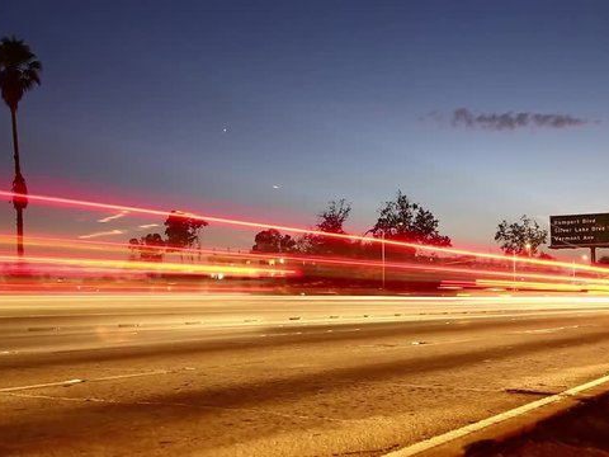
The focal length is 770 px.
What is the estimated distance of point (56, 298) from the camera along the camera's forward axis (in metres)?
25.2

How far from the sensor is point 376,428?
7594 millimetres

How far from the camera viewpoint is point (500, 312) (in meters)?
35.0

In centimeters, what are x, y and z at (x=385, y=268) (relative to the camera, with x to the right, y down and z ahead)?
(689, 342, 6542)

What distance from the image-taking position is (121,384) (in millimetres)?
10193

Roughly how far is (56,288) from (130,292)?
3.15m

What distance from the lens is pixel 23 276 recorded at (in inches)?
1271

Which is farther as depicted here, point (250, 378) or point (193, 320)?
point (193, 320)

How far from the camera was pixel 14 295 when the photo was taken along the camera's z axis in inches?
986

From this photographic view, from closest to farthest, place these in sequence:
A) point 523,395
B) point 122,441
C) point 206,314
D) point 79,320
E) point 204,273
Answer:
point 122,441 < point 523,395 < point 79,320 < point 206,314 < point 204,273

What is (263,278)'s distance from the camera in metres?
57.6

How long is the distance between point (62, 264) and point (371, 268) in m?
42.5

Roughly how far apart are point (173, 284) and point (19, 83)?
21446mm

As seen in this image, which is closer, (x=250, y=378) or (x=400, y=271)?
(x=250, y=378)

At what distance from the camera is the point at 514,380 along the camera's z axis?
11.2m

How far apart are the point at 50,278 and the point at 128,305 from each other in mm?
8195

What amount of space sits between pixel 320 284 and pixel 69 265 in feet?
108

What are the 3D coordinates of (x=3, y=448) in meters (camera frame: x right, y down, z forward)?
(-2.54, 1.86, 6.50)

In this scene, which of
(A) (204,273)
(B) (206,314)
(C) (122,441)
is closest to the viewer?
(C) (122,441)

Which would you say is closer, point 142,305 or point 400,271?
point 142,305

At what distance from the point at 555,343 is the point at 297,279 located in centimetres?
4783

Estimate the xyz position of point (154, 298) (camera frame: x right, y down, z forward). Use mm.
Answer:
(-5544, 2599, 28332)

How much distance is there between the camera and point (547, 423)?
7800 mm
